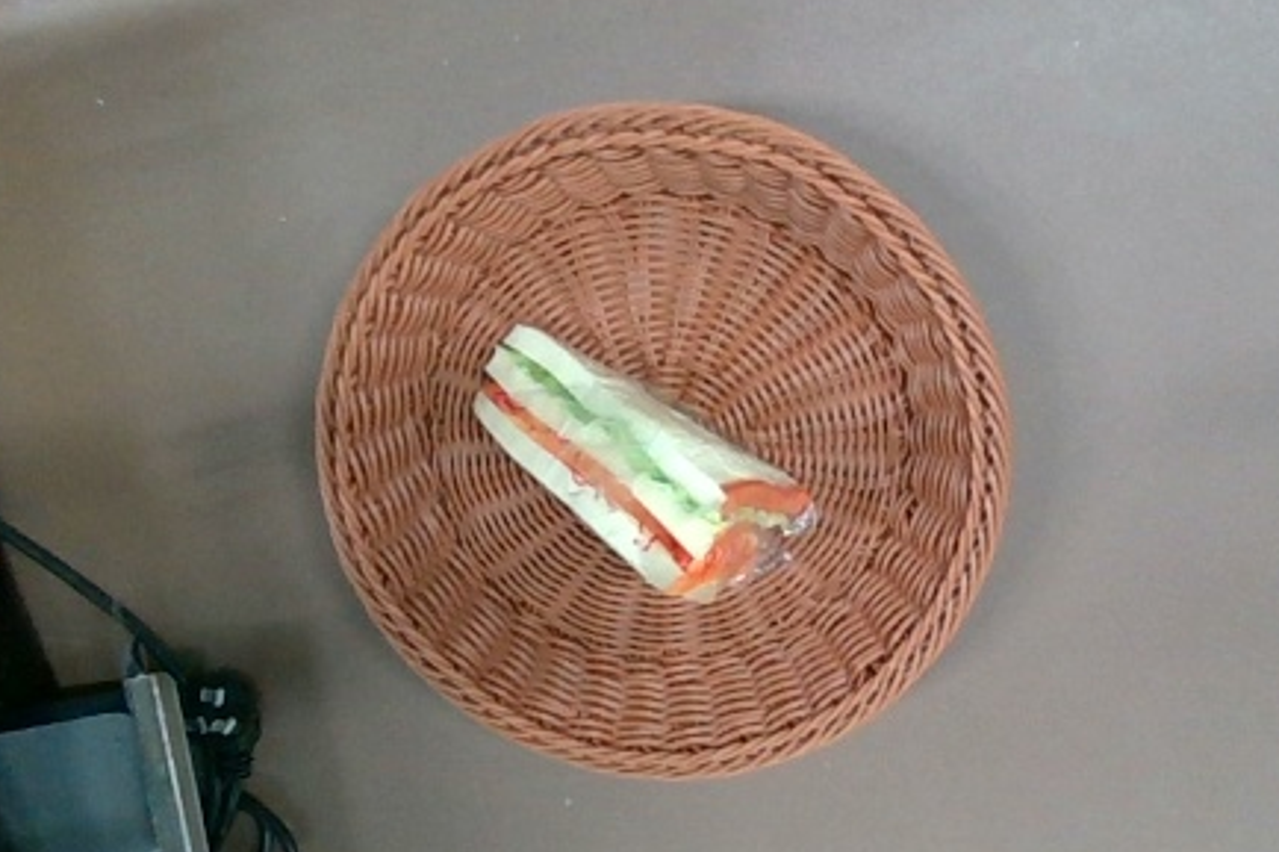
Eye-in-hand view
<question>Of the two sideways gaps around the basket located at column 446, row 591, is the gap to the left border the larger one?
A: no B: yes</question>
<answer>A</answer>
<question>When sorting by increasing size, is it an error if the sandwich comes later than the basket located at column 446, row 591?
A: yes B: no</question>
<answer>A</answer>
